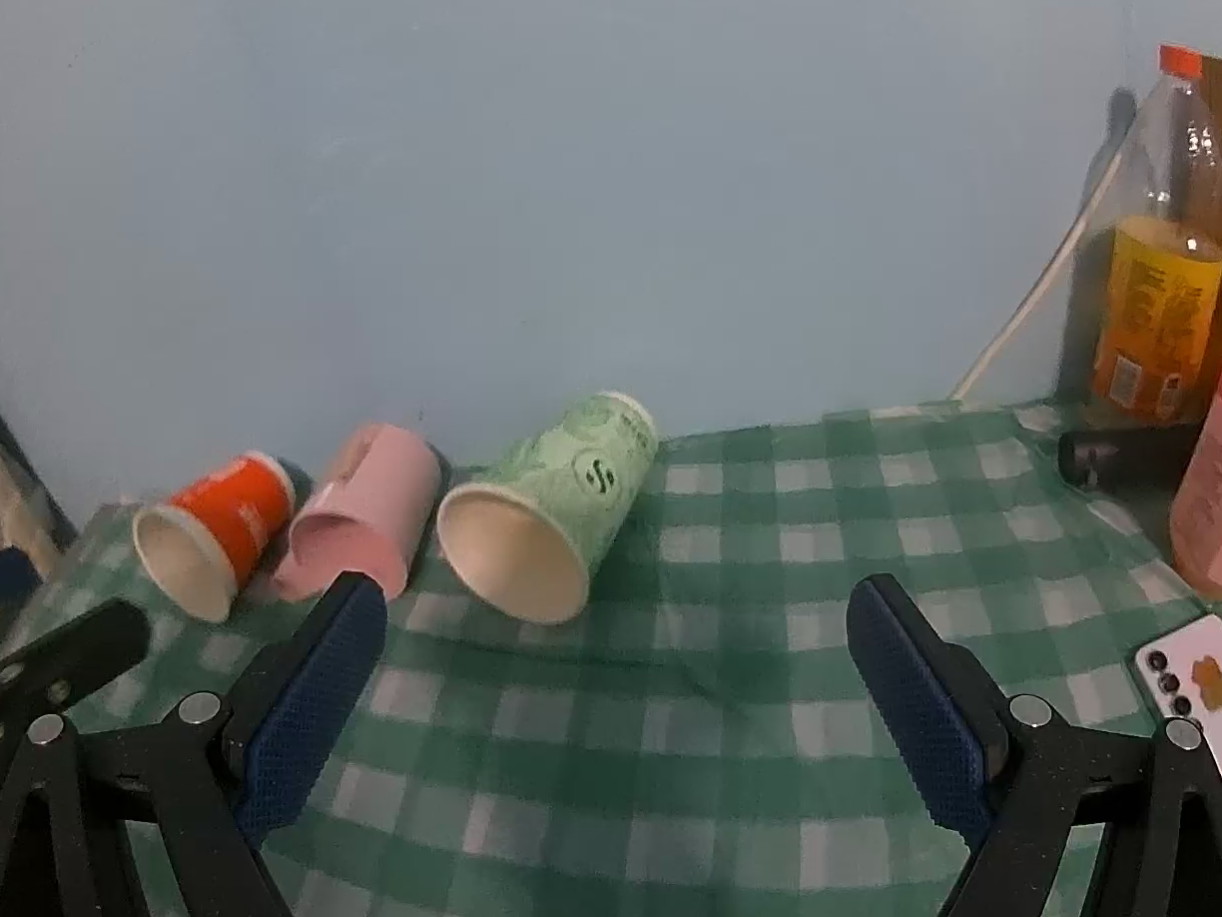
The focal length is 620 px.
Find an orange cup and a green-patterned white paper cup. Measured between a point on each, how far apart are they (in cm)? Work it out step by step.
Orange cup: at (202, 540), depth ~ 30.7 cm
Green-patterned white paper cup: at (495, 526), depth ~ 32.9 cm
Gap in the image plane ~ 18.6 cm
Depth gap = 32.9 - 30.7 = 2.2 cm
Total distance = sqrt(gap in the image plane**2 + depth gap**2) = sqrt(18.6**2 + 2.2**2) = 18.7 cm
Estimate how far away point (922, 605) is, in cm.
27.5
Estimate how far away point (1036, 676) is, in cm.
22.3
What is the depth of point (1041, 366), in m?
0.38
